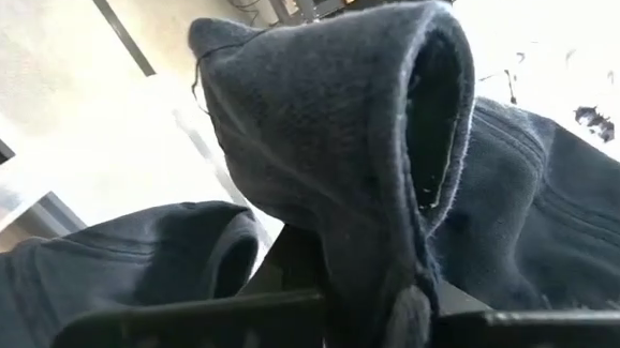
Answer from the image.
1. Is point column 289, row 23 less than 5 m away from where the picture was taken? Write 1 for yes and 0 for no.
1
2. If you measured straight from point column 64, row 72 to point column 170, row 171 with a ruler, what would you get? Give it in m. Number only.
0.51
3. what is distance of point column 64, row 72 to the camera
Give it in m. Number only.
1.21
